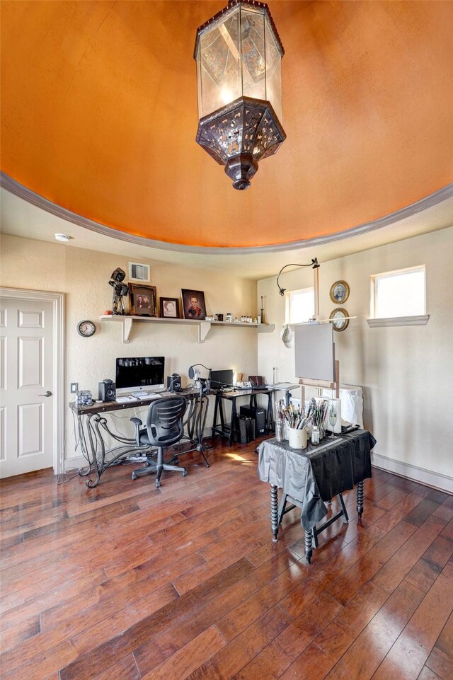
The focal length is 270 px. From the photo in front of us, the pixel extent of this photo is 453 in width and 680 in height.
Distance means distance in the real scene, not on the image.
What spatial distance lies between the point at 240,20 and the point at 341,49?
4.31ft

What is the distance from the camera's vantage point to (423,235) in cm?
321

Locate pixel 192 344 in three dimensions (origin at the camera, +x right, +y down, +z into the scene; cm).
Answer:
(-59, 7, 464)

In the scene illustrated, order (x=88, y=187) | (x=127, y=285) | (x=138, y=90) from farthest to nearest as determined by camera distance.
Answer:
1. (x=127, y=285)
2. (x=88, y=187)
3. (x=138, y=90)

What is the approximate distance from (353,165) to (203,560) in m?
3.94

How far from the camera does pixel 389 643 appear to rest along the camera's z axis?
4.88ft

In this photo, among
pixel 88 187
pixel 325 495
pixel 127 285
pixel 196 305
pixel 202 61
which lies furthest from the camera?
pixel 196 305

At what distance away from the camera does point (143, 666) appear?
140 centimetres

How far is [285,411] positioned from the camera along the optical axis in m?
2.28

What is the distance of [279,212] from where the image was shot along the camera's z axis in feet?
11.8

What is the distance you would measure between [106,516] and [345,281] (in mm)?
4123

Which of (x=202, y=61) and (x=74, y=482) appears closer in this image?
(x=202, y=61)

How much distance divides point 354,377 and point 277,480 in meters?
2.29

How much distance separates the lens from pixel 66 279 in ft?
11.5

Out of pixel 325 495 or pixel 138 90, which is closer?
pixel 325 495

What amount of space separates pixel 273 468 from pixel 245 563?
0.70 meters

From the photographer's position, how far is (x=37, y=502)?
9.29 ft

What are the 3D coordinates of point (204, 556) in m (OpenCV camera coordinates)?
(-0.17, 1.70, 2.12)

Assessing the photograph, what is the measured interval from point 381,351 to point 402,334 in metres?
0.33

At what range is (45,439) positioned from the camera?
11.6ft

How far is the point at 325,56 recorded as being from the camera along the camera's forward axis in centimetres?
222

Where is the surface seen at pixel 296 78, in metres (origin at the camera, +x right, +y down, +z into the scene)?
(0.62, -2.32, 2.39)
